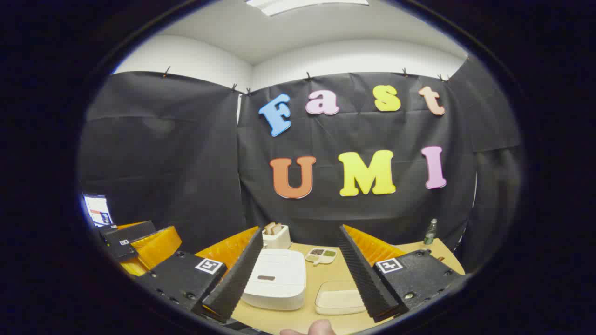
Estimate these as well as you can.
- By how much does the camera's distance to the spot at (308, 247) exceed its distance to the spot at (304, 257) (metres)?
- 0.121 m.
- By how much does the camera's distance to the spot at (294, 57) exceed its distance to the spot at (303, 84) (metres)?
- 0.367 m.
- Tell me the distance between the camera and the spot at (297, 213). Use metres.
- 0.989 m.
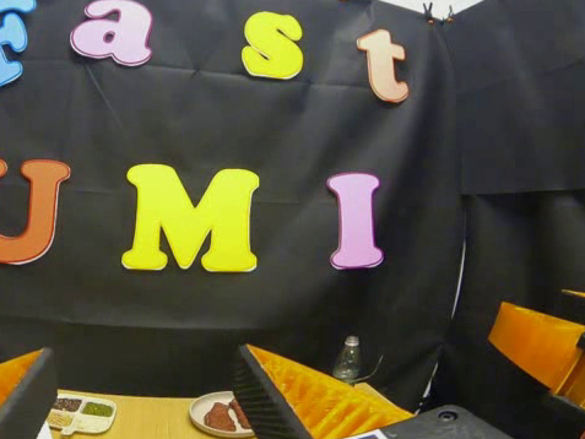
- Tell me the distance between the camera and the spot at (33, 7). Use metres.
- 0.725 m.
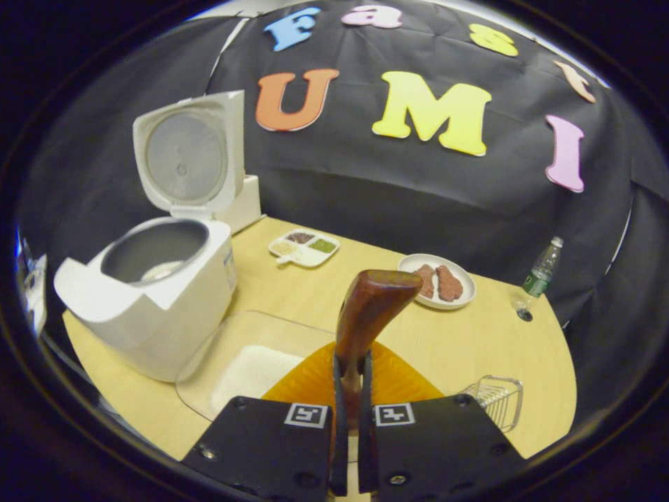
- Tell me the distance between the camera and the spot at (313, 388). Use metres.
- 0.087 m.
